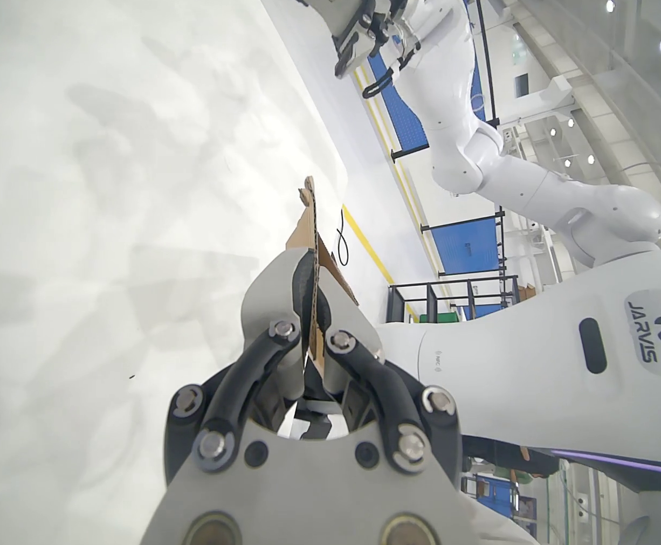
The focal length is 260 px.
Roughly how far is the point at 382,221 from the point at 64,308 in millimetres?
2725

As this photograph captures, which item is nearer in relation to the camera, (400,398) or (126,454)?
(400,398)

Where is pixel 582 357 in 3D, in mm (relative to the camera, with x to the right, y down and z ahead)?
(311, 105, 315)

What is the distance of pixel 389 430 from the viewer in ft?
0.202

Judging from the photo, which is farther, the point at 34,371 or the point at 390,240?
the point at 390,240

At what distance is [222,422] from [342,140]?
2.430m

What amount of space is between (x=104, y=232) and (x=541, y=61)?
655.0cm

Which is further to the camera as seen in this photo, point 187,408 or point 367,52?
point 367,52

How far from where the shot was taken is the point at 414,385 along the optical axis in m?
0.080

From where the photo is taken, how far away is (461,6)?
30.2 cm

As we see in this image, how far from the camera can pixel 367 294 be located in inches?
88.31

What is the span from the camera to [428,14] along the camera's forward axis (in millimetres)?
284

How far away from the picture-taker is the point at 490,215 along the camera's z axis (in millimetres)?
3494

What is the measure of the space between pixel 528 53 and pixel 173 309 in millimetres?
6441

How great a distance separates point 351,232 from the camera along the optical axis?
2.100 metres

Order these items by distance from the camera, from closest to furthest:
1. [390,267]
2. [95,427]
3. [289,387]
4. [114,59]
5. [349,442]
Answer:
[349,442] < [289,387] < [95,427] < [114,59] < [390,267]

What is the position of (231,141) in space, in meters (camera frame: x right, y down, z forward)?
(-0.141, -0.188, 0.356)

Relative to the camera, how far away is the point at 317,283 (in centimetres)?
11.6

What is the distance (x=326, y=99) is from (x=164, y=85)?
2145 millimetres

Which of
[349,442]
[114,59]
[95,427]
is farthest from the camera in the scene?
[114,59]

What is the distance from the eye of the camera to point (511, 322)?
1.409 ft

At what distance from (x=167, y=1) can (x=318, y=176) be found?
1.220ft

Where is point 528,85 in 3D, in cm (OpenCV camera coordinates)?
(343.2, -323.6, 434.3)
